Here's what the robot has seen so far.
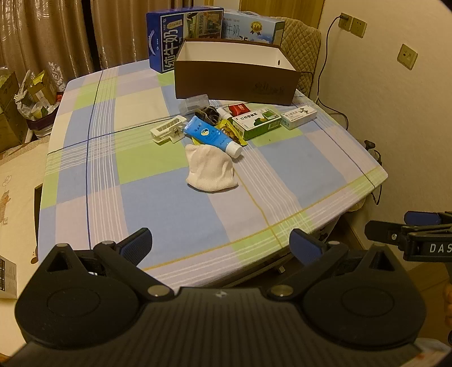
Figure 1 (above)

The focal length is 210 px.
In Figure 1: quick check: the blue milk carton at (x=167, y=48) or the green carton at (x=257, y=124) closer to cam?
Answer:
green carton
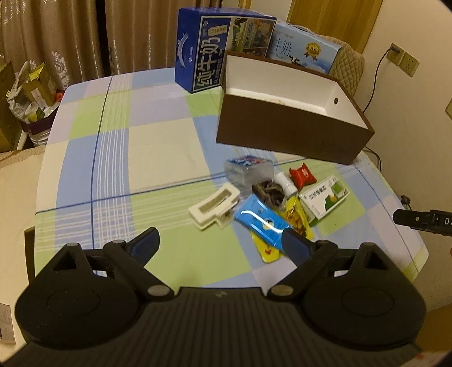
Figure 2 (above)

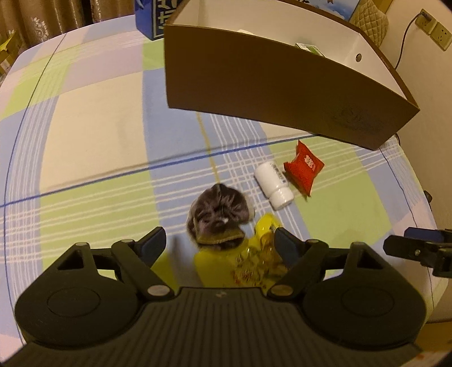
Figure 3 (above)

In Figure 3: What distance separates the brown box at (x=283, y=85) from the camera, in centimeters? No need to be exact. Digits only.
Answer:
21
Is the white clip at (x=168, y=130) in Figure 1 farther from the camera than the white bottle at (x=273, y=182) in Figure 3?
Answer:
Yes.
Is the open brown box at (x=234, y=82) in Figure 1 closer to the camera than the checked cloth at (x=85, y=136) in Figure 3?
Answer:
No.
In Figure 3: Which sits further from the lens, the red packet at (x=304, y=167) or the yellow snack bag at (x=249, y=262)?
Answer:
red packet
